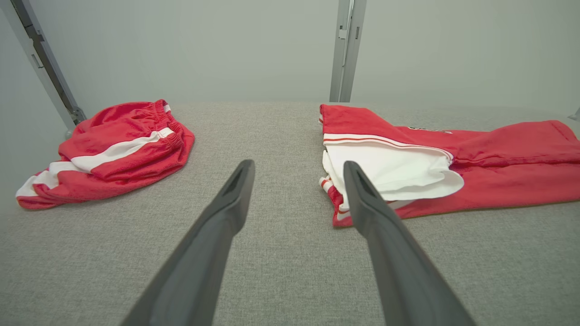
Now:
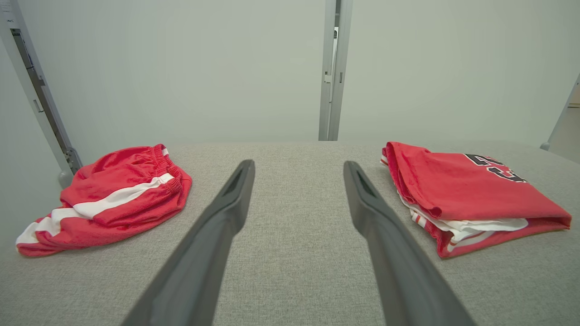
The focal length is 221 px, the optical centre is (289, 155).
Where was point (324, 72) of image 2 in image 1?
[339, 26]
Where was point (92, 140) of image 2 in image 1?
[96, 99]
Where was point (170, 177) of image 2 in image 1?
[170, 132]
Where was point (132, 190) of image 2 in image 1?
[131, 144]
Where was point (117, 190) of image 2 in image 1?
[115, 144]
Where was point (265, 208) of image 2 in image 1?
[271, 167]
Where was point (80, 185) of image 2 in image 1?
[78, 139]
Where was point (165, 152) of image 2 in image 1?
[166, 108]
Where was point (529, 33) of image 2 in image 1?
out of view
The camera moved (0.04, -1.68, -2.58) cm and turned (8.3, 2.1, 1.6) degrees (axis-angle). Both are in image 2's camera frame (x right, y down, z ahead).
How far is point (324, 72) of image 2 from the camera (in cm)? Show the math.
Match in image 1: (339, 26)
Lens distortion: small
Corrected for the turn = (339, 26) rotated by (-8.3, -2.1, -1.6) degrees = (325, 65)
Parallax in y = 65 − 72 = -7 px, too small to triangulate
Depth by eye ≈ 77.0 cm
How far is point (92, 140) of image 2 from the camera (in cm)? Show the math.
Match in image 1: (96, 99)
Lens distortion: too large to triangulate
Depth by eye ≈ 85.5 cm
